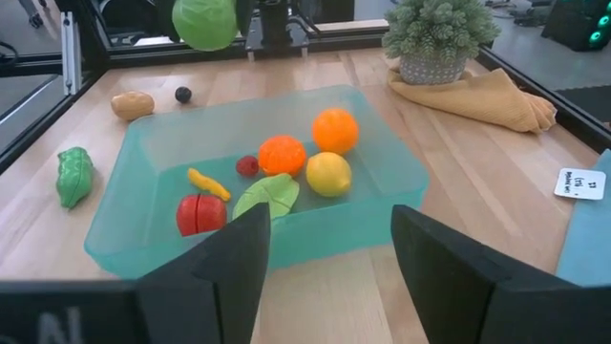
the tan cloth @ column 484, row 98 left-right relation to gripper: right
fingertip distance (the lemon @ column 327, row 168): 7.4 inches
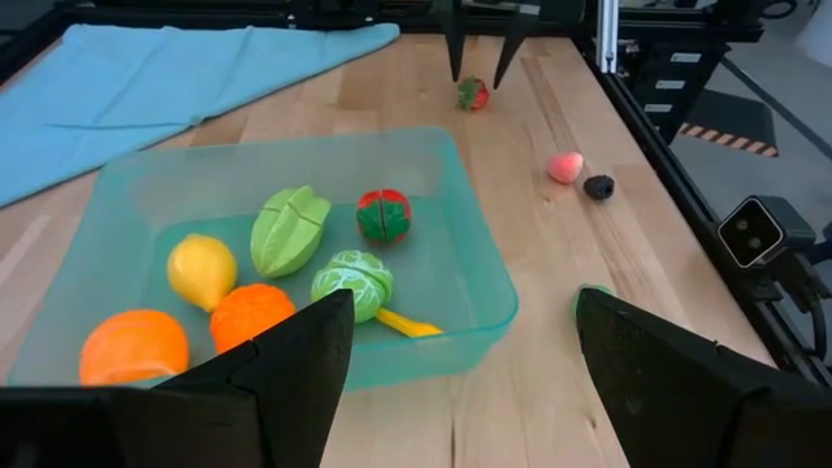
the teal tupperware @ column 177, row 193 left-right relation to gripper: left
